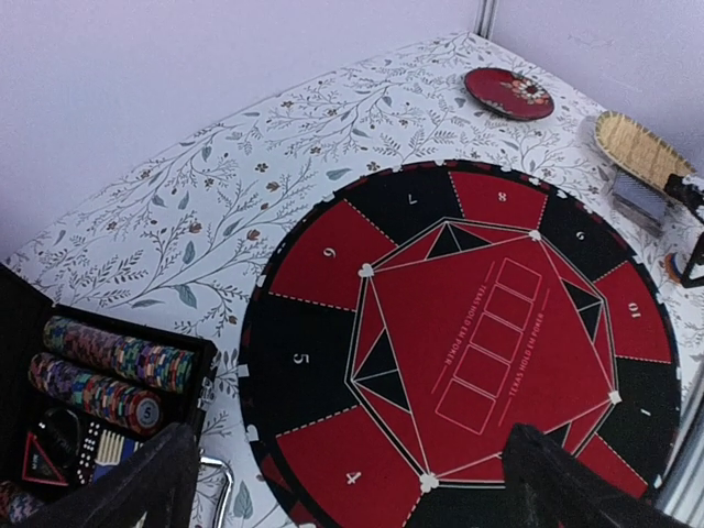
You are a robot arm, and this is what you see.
[INFO] the black case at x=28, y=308 side relative to gripper (left/right): left
[INFO] approach-axis distance from the fingertips to the black case (cm): 18
